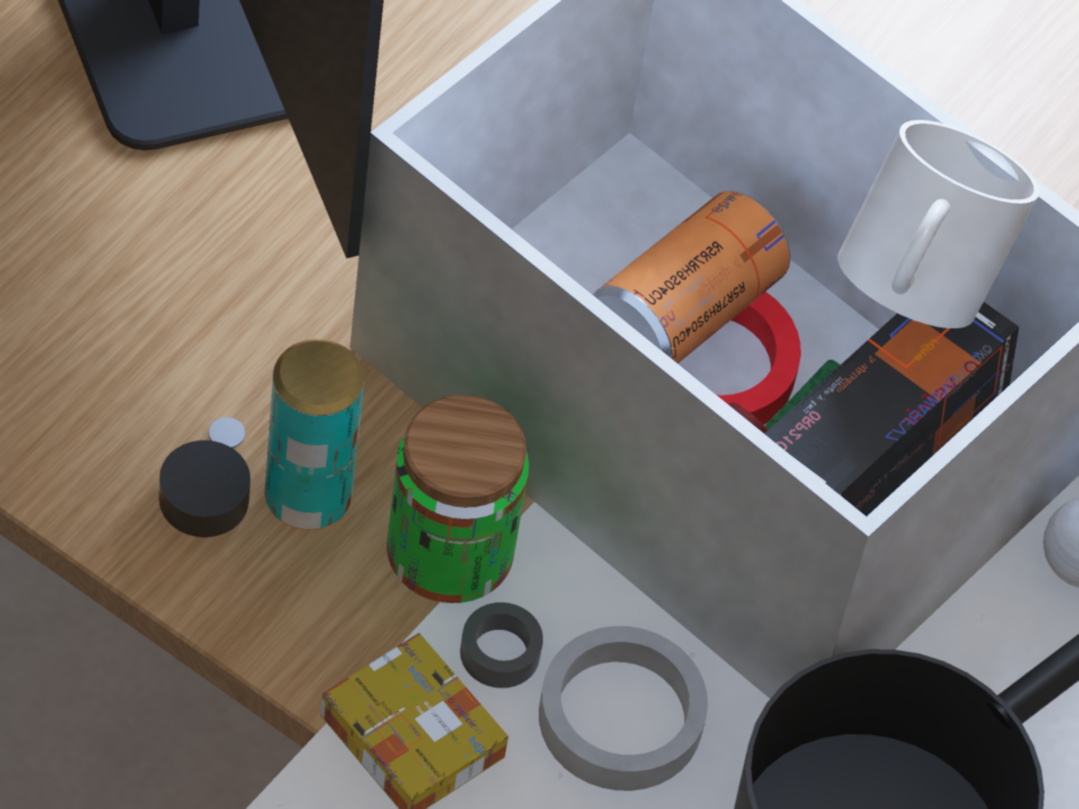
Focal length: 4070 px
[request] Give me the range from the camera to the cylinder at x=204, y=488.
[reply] About 2.44 metres
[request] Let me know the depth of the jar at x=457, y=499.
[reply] About 2.34 metres
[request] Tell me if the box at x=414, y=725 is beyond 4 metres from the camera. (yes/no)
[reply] No
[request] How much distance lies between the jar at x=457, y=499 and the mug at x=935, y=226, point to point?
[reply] About 0.31 metres
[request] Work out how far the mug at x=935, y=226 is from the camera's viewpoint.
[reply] About 2.29 metres
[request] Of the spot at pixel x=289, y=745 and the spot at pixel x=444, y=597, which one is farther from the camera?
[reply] The spot at pixel x=289, y=745
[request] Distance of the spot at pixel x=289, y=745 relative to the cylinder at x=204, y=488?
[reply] About 0.90 metres
